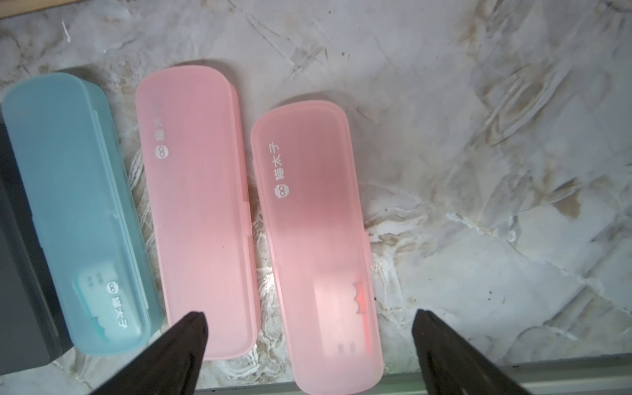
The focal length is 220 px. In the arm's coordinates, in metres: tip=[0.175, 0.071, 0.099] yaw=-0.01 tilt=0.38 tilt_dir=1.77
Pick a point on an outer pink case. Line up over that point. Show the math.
Outer pink case: at (187, 103)
Spot straight below the gripper: (321, 258)
Error right in the picture: about -0.102 m
Error up in the picture: about 0.108 m
Picture right, in the arm's axes = (cos(yaw), sin(yaw)) = (cos(-0.01), sin(-0.01)) = (1.000, -0.010)
Picture up, in the arm's axes = (-sin(yaw), cos(yaw)) = (0.010, 1.000)
Move = error right * picture right + error up * picture up = -0.102 * (1.000, -0.010) + 0.108 * (0.010, 1.000) = (-0.101, 0.109) m
Goal = tip + move = (0.175, 0.071) + (-0.101, 0.109) = (0.074, 0.180) m
Distance to move = sqrt((-0.101)^2 + 0.109^2) = 0.149 m
Lined up to begin with (within 0.02 m)? 0.149 >= 0.02, so no
